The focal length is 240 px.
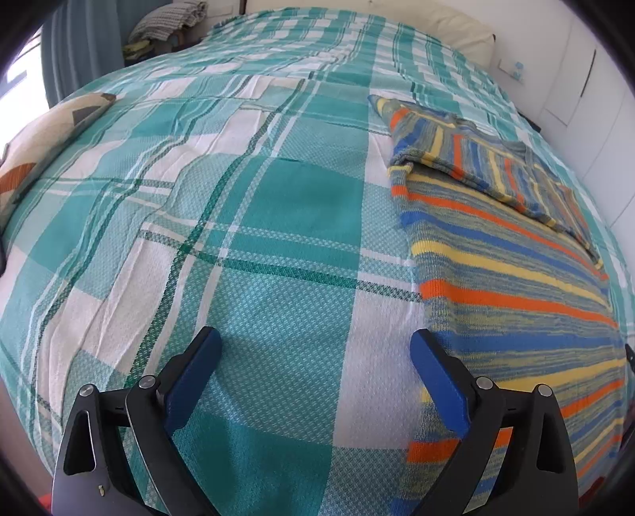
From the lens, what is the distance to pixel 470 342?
0.101 m

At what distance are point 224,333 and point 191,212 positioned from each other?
79 mm

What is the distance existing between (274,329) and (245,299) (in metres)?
0.020

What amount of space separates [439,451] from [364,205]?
5.80 inches

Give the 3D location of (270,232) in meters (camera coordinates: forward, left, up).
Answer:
(0.133, 0.024, 0.017)

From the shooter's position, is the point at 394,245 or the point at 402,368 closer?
the point at 402,368

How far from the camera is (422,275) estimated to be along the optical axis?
12.3 centimetres

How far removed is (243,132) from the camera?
0.189 meters

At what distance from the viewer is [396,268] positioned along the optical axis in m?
0.128

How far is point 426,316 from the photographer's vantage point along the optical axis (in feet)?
0.365

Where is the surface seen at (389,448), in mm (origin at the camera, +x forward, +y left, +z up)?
(79, -32, -78)

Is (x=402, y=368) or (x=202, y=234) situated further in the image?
(x=202, y=234)

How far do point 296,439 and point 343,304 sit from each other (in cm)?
6.5

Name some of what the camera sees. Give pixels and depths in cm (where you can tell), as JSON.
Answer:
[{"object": "teal-and-white plaid bedspread", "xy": [278, 206], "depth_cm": 14.4}, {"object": "patterned pillow", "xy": [44, 146]}, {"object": "striped sweater", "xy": [516, 293], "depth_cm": 12.2}, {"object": "sleeve", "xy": [488, 163], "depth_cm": 22.3}]

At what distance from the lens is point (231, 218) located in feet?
0.445

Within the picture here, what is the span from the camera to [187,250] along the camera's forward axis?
0.395ft

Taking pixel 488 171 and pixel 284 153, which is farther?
pixel 488 171

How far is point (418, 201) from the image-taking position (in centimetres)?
16.0
